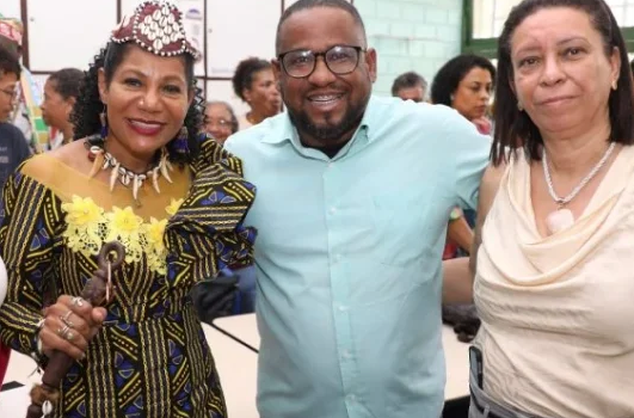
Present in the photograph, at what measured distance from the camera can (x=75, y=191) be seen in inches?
59.8

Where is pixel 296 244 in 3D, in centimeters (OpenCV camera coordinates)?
(-5, 9, 174)

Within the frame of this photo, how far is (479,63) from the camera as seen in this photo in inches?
172

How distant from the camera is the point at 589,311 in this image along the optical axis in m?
1.36

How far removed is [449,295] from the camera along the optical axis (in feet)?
6.67

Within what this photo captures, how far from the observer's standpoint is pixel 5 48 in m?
3.33

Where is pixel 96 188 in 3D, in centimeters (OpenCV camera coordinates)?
(-48, -5, 155)

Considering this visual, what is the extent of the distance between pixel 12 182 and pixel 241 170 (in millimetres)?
528

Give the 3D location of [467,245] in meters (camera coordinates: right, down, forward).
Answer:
(0.43, 0.11, 2.10)

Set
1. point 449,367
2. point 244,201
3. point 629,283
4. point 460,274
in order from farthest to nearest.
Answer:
point 449,367 > point 460,274 > point 244,201 > point 629,283

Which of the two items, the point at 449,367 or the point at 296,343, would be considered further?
the point at 449,367

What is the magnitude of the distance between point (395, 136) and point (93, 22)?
4264mm

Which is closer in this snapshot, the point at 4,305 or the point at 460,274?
the point at 4,305

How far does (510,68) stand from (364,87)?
35 centimetres

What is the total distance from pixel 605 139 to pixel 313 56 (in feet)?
2.21

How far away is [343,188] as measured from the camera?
5.74 ft

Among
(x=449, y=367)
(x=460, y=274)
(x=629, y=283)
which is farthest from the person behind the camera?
(x=449, y=367)

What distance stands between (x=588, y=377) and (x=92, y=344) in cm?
99

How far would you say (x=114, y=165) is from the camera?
159cm

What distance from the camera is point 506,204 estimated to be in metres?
1.56

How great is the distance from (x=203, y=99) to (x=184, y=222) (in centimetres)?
46

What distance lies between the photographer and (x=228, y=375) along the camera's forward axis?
260 centimetres

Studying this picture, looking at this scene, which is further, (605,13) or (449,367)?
(449,367)
